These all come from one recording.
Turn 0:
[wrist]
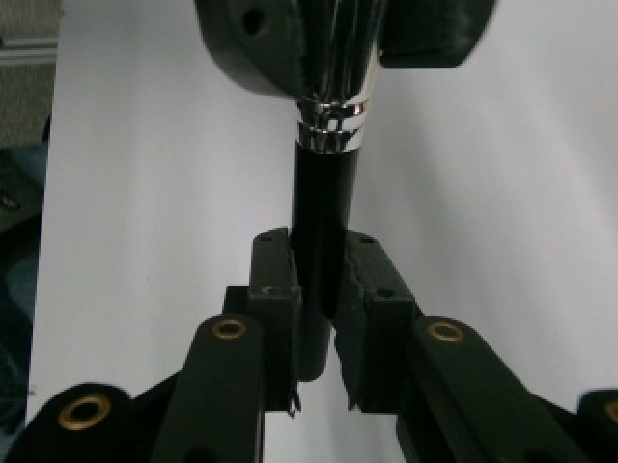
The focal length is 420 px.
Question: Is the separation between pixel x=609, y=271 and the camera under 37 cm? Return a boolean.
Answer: True

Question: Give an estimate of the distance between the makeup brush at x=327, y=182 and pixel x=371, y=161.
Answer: 13.1 cm.

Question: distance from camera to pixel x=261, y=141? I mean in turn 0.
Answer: 20.3 cm.

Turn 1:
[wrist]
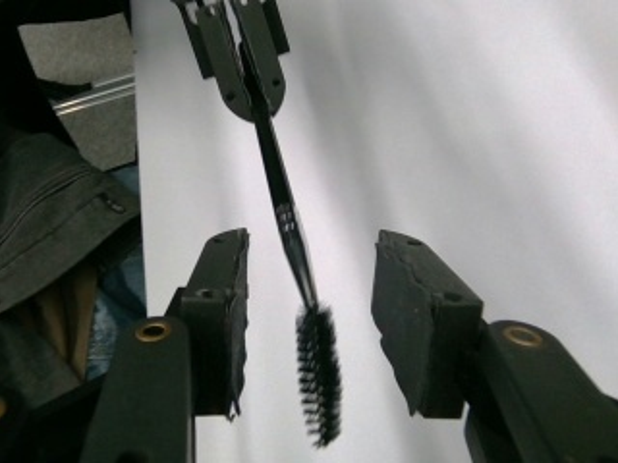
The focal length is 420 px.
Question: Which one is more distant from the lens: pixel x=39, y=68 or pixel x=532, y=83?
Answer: Pixel x=39, y=68.

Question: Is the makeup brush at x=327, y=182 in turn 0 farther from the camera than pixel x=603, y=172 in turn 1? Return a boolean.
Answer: False

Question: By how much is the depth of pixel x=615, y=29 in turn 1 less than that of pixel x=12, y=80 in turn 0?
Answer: 58.4 cm.

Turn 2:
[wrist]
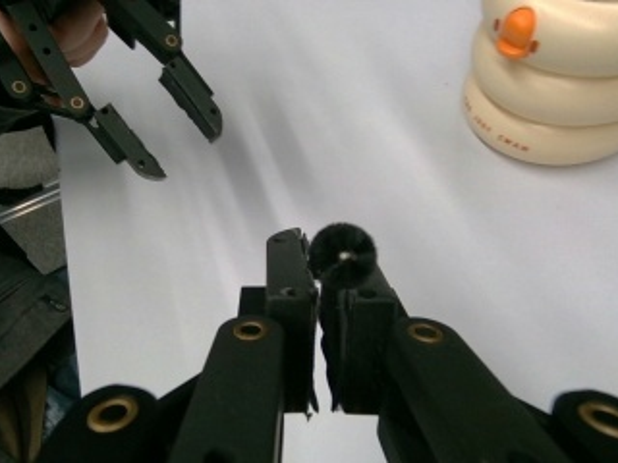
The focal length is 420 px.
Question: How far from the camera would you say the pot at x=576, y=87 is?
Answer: 21.0 cm.

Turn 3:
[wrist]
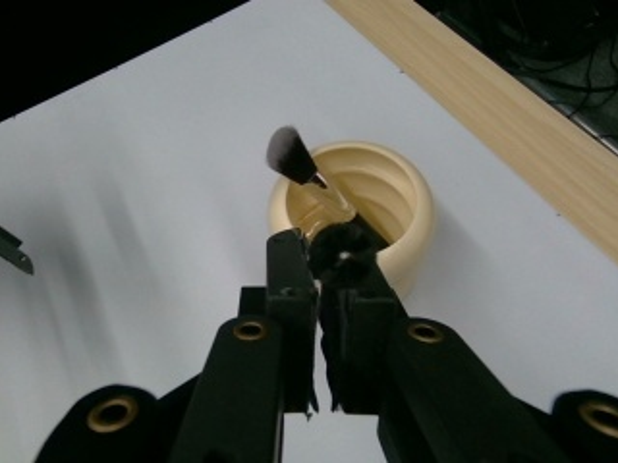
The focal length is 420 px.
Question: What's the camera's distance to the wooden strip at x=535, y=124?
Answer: 42.4 cm.

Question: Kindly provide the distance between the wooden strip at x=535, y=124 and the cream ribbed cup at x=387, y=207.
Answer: 22.0 cm.

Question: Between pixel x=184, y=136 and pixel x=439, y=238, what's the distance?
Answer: 26.3 cm.

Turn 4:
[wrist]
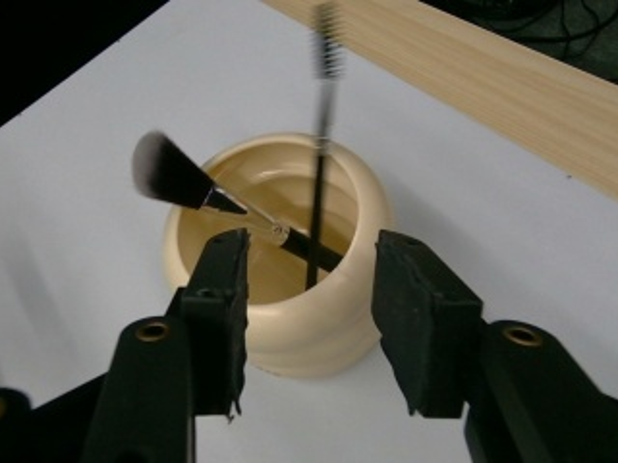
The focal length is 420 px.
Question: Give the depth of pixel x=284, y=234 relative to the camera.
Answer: 20.6 cm.

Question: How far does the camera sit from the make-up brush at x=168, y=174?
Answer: 16.7 cm.

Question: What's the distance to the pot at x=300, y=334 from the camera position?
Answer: 16.1 cm.

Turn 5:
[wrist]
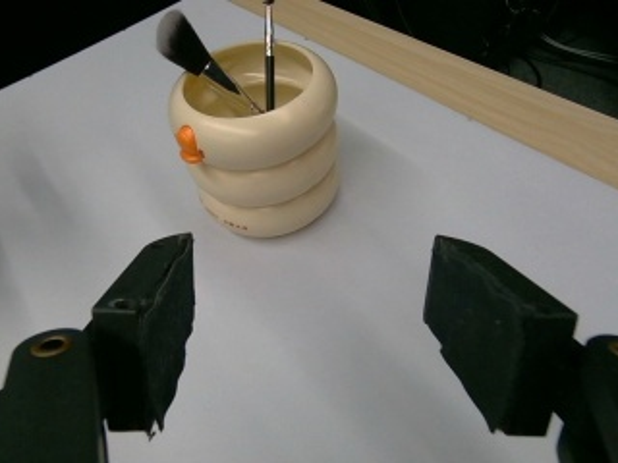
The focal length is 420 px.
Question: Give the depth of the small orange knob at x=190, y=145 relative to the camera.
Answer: 22.7 cm.

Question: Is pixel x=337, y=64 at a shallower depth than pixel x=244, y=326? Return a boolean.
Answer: False

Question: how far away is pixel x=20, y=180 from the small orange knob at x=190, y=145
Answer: 23.6 cm.

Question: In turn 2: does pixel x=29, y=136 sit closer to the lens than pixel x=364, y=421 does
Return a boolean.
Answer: False

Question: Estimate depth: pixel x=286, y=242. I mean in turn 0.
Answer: 9.3 cm.

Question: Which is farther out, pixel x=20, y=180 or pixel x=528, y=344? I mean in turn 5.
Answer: Pixel x=20, y=180.

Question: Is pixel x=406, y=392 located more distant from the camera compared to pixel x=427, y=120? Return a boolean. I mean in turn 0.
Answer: False

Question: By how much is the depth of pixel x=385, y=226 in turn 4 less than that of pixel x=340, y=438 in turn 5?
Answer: 4.4 cm.

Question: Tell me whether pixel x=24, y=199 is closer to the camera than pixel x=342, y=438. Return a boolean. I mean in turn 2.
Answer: False

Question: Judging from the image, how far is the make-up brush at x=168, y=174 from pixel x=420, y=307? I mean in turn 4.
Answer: 12.3 cm.

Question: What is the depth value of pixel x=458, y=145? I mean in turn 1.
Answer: 23.0 cm.

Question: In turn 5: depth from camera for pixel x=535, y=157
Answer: 32.2 cm.

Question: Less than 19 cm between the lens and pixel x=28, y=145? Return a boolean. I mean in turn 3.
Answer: False

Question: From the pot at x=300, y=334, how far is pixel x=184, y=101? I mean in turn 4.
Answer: 27.6 cm.

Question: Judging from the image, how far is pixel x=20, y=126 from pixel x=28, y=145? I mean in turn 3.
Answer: 3.5 cm.

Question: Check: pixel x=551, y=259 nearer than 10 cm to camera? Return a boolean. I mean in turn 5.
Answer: False

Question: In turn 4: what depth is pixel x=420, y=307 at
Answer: 7.8 cm.

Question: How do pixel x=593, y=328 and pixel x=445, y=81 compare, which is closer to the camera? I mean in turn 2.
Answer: Pixel x=593, y=328.

